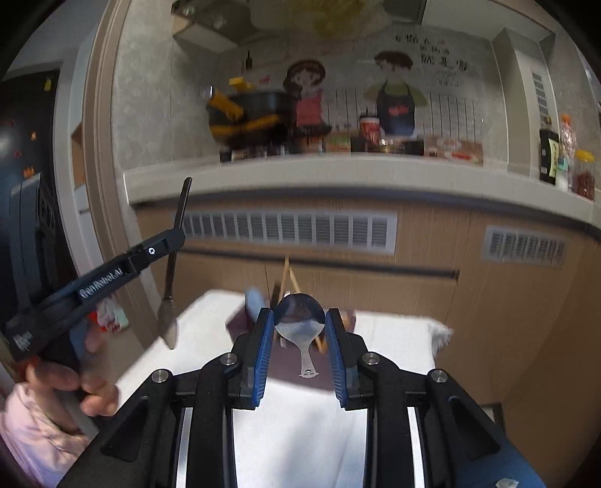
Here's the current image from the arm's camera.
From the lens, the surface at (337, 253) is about 0.474 meters away.
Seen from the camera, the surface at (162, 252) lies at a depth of 0.181 meters.
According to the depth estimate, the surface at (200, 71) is 0.763 meters from the camera.
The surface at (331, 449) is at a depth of 0.226 meters.
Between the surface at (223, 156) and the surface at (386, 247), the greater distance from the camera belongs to the surface at (223, 156).
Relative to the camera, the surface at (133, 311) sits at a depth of 0.680 meters.
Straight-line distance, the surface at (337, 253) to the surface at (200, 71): 1.067 meters.
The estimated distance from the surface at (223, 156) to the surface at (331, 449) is 0.812 meters.
